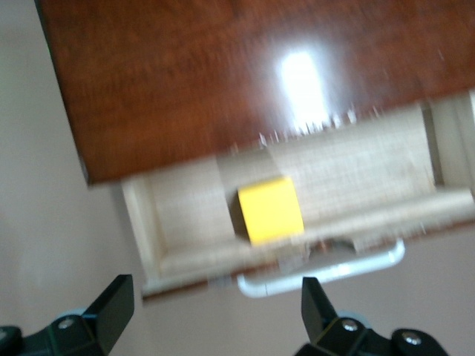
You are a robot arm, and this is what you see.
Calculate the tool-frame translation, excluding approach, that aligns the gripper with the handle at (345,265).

4.5 inches to the right, 1.5 inches down.

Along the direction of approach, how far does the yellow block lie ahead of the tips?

Around 3.6 inches.

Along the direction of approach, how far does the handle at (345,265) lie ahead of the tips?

Around 4.3 inches.

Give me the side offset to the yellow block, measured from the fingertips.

1.5 inches to the right.

